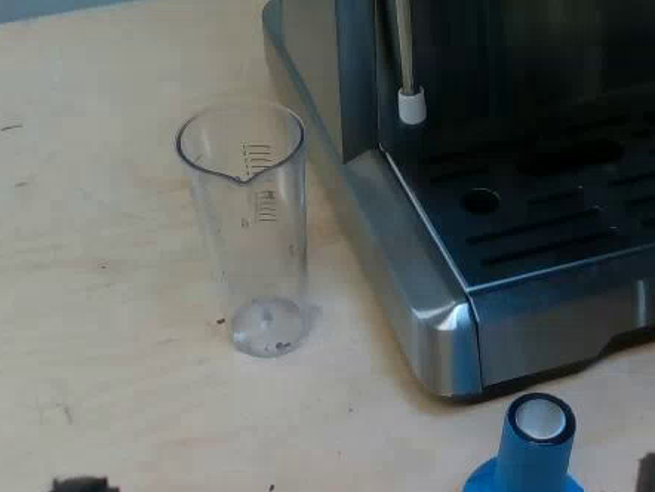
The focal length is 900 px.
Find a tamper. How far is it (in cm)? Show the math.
Location: (525, 485)
Endpoints: (466, 483), (577, 483)
Apparent size = 577 - 466 = 111 px
Real size ≈ 4.5 cm
Distance from the camera = focal length × real size / apparent size = 900 × 4.5 / 111 = 36.5 cm
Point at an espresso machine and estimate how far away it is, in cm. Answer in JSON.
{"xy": [569, 218], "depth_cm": 41.4}
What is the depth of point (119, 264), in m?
0.49
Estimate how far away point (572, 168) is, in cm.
44.1
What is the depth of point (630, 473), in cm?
38.6
